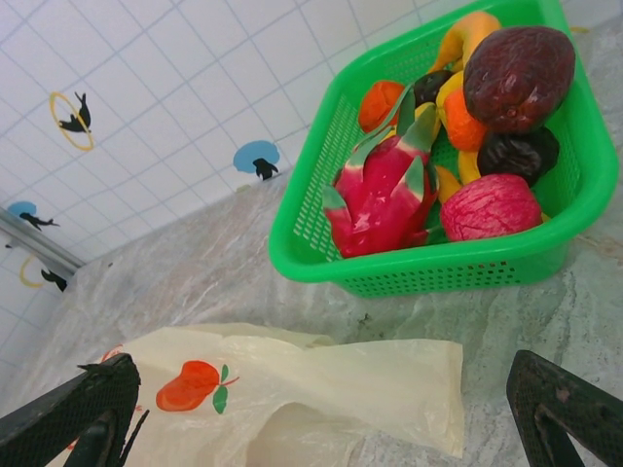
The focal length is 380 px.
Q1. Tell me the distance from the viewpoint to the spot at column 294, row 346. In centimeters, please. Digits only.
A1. 28.1

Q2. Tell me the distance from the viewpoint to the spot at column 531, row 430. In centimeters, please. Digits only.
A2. 8.5

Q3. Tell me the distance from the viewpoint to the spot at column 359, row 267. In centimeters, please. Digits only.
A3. 27.3

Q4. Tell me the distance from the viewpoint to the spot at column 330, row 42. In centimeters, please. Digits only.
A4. 52.6

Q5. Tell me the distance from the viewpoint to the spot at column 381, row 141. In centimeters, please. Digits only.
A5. 34.0

